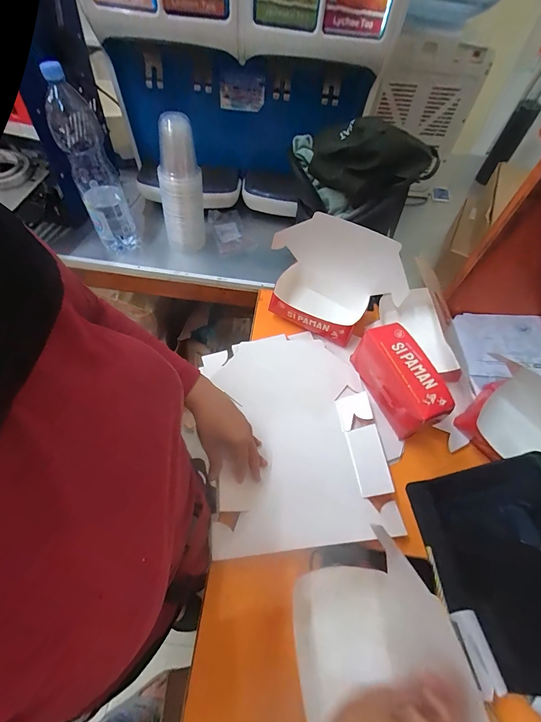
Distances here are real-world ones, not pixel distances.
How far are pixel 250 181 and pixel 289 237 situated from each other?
1.050 ft

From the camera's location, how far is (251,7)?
0.558 m

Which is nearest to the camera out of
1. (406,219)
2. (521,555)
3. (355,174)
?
(521,555)

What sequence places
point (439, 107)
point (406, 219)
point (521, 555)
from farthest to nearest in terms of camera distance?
point (406, 219) > point (439, 107) > point (521, 555)

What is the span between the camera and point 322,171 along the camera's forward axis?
2.068 ft

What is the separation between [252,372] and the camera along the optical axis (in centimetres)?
63.3

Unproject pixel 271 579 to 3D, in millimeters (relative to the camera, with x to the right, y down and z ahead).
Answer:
(1, 302, 461)

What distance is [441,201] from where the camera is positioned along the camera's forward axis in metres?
1.003

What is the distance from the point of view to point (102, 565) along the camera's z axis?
21.3 cm

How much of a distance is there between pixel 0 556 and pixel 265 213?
0.866 metres

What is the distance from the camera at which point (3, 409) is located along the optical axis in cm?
18.6

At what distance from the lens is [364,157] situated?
0.558 m

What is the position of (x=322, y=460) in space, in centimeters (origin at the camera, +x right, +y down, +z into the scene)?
(8.9, 16.9, 56.7)

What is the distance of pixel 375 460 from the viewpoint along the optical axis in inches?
21.63

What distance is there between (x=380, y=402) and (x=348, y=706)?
0.450 m

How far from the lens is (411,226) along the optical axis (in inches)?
40.05

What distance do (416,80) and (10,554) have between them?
1079mm

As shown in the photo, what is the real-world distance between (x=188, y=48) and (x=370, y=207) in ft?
1.575

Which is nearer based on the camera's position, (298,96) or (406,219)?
(298,96)

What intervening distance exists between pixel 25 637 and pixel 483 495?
1.776 ft

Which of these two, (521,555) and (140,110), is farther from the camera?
(140,110)

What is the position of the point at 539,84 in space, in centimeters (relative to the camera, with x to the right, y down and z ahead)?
(76.3, -78.5, 93.6)

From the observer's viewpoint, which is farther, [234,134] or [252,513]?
[234,134]
